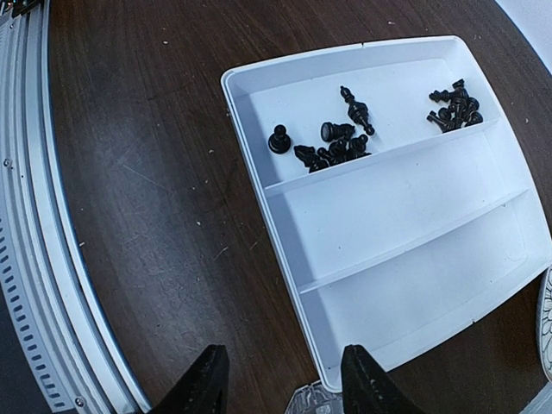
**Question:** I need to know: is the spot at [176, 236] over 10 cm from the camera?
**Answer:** Yes.

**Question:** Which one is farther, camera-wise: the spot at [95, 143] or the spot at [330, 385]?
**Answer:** The spot at [95, 143] is further away.

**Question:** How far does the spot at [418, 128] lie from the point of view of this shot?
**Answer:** I'd say 26.4 cm.

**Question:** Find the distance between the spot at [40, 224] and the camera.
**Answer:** Roughly 23.0 cm.

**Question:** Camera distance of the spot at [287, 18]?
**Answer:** 28.7 cm, roughly.

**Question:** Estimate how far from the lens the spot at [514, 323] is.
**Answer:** It's about 23.5 cm away.

